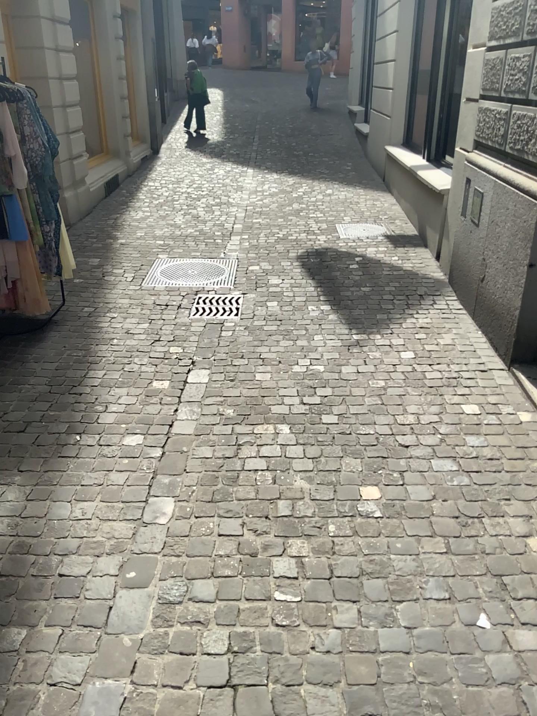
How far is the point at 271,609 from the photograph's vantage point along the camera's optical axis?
191 cm

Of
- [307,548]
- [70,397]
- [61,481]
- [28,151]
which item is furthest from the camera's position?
[28,151]

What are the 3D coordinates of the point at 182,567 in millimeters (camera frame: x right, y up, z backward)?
(-302, -767, -2088)

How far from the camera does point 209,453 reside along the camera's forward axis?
2.77 metres

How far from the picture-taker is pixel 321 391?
10.8 feet

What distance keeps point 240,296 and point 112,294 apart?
1.03m

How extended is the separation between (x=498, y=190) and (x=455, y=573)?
2620mm

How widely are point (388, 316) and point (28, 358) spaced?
8.22 ft

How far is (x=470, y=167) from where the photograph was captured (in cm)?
422

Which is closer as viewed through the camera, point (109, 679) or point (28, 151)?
point (109, 679)

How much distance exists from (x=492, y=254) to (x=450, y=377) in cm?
95

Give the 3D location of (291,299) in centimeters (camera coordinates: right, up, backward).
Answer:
(19, 40, -469)

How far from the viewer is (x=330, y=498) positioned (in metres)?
2.45

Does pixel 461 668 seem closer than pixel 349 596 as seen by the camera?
Yes

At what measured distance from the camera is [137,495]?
2.47 m

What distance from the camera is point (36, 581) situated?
2.03 meters

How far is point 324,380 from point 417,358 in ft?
2.19

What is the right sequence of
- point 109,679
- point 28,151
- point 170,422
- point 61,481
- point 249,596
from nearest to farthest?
point 109,679 < point 249,596 < point 61,481 < point 170,422 < point 28,151

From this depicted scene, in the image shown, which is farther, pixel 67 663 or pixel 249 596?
pixel 249 596

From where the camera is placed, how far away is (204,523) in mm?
2311

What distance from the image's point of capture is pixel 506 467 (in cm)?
264

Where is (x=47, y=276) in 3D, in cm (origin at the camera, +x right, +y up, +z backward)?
(-163, 54, -441)

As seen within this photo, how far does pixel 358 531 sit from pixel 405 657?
21.9 inches
